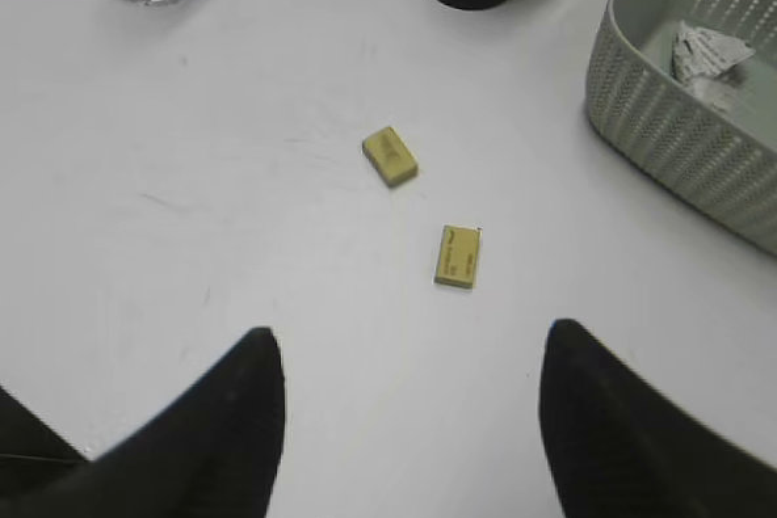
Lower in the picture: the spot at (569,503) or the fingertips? The spot at (569,503) is lower in the picture.
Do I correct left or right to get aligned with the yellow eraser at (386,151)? Hmm, left.
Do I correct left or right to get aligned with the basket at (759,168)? Hmm, right.
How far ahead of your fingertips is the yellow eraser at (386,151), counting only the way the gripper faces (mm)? 263 mm ahead.
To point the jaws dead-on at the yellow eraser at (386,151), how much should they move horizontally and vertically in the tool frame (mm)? It's 13 mm to the left and 35 mm down.
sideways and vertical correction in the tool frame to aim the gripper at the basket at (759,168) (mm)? Aligning the claw with the basket at (759,168) in the gripper's own frame takes 170 mm to the right and 26 mm down.
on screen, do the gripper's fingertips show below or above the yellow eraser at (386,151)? The gripper's fingertips appear below the yellow eraser at (386,151) in the photo.
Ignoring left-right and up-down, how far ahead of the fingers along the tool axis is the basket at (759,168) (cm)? About 19.6 cm, forward only.
